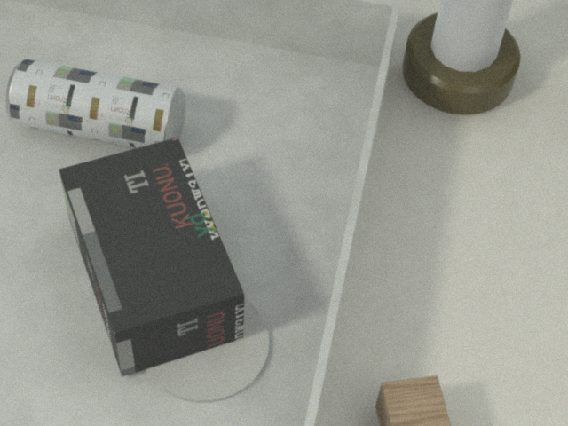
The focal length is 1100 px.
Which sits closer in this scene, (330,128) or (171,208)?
(171,208)

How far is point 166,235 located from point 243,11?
0.255 m

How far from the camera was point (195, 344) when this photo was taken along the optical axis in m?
0.761

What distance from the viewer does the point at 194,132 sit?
2.930ft

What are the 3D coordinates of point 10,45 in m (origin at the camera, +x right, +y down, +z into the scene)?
(-0.235, -0.144, 0.939)

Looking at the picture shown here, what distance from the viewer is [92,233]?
752mm

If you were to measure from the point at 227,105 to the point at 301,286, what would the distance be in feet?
0.604

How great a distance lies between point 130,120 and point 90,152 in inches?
2.19

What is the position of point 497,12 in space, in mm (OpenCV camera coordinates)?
(165, -155, 851)

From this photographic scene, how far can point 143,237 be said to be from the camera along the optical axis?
29.63 inches

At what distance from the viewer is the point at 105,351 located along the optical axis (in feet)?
2.543

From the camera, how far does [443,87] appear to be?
35.24 inches

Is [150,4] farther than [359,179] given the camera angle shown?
Yes

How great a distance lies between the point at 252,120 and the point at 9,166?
0.199 metres

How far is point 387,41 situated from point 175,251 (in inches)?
9.91

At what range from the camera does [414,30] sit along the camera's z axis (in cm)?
92.6

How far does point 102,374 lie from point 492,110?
1.297 feet

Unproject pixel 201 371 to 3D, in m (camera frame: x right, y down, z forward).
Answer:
(-0.057, 0.111, 0.765)

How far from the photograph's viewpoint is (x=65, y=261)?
2.679 feet

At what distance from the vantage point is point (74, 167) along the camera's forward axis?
2.574 ft
